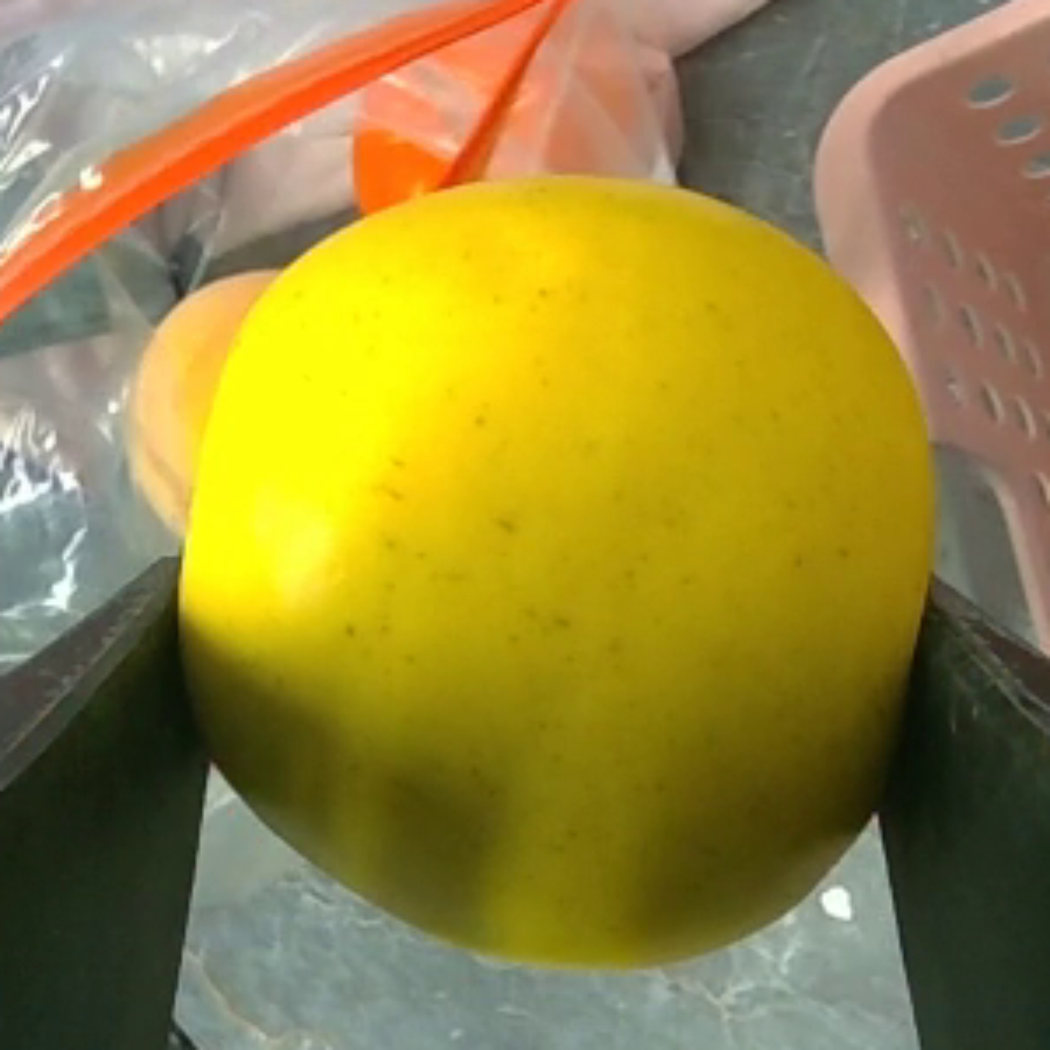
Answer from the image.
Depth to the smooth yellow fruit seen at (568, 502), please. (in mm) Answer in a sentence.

The estimated depth of the smooth yellow fruit seen at (568, 502) from the camera is 112 mm.

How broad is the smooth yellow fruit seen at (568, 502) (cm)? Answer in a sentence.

The real-world width of the smooth yellow fruit seen at (568, 502) is close to 6.5 cm.

